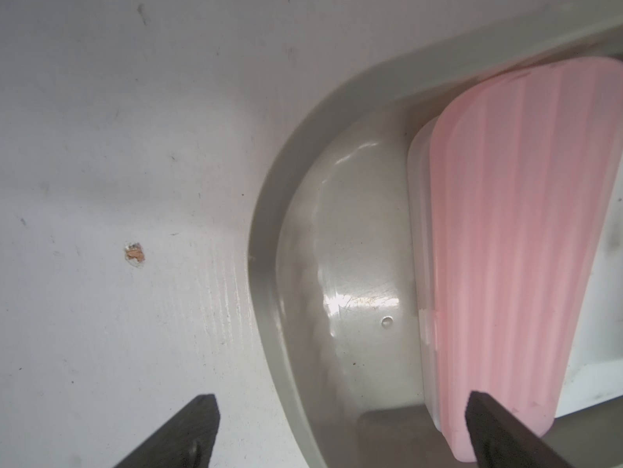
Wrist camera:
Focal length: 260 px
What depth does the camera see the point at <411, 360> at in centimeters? roughly 19.3 cm
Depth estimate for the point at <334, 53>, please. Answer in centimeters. roughly 12.2 cm
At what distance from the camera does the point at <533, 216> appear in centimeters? roughly 12.1 cm
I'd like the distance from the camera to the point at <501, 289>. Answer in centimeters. roughly 13.3 cm
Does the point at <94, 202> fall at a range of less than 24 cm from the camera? yes
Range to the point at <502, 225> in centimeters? roughly 12.0 cm
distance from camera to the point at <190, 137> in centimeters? roughly 12.5 cm
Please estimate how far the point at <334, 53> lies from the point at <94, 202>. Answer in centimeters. roughly 13.2 cm
